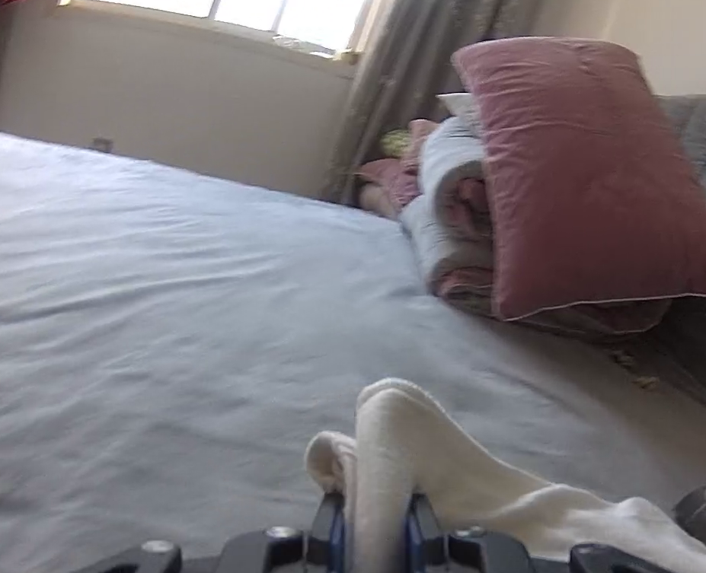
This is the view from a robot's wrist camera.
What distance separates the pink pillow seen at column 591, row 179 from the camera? Roughly 0.813 m.
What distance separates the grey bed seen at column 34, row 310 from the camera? Roughly 0.505 m.
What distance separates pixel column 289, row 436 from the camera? Roughly 0.447 m.
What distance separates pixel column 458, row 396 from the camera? Roughly 0.617 m.
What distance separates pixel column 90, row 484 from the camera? Roughly 0.318 m.
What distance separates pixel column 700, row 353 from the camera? Roughly 0.932 m.
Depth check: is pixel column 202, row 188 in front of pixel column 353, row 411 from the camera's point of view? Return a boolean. False
